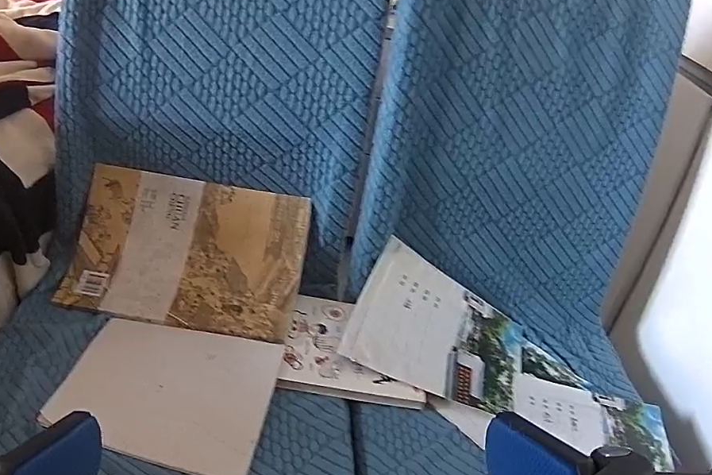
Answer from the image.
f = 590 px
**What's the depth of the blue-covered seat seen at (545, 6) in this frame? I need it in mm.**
572mm.

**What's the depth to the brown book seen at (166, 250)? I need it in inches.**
27.6in.

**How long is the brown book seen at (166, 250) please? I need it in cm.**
27.8cm.

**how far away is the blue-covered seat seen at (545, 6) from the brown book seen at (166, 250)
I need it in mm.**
529mm.

